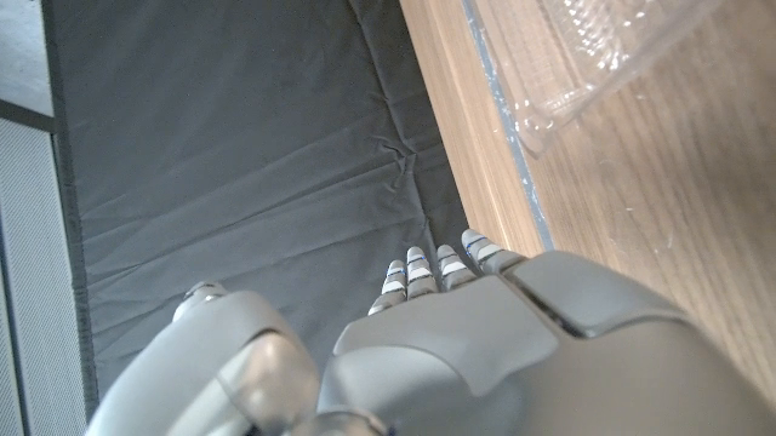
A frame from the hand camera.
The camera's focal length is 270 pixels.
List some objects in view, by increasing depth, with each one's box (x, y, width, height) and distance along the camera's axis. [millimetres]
clear plastic tray: [463, 0, 256, 155]; 162 mm
black cloth: [46, 0, 421, 396]; 559 mm

